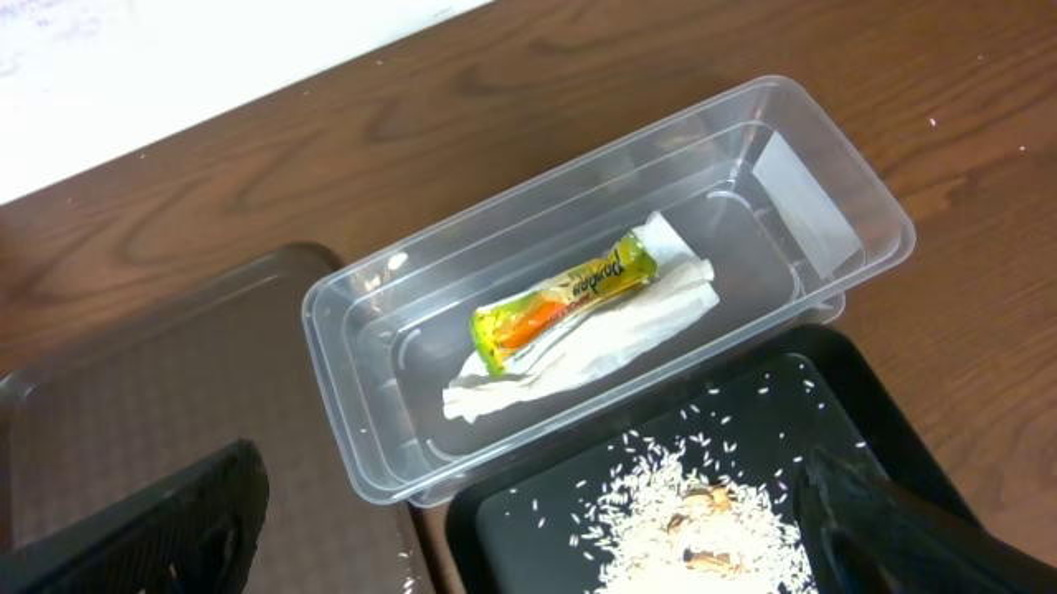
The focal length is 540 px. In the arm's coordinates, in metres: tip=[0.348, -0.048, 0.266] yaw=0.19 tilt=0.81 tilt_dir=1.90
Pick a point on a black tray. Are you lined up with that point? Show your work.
Black tray: at (516, 555)
Going straight down, the gripper lands at: (585, 501)
Gap right in the picture ~ -0.045 m
Gap up in the picture ~ -0.033 m
Picture right, in the arm's axes = (cos(yaw), sin(yaw)) = (cos(0.19), sin(0.19)) = (0.982, 0.189)
Picture up, in the arm's axes = (-sin(yaw), cos(yaw)) = (-0.189, 0.982)
Move = gap right * picture right + gap up * picture up = -0.045 * (0.982, 0.189) + (-0.033) * (-0.189, 0.982) = (-0.038, -0.041) m
Target = tip + move = (0.348, -0.048) + (-0.038, -0.041) = (0.310, -0.089) m
Distance to move = sqrt((-0.038)**2 + (-0.041)**2) = 0.056 m
Lined up (within 0.02 m)? 0.056 >= 0.02, so no
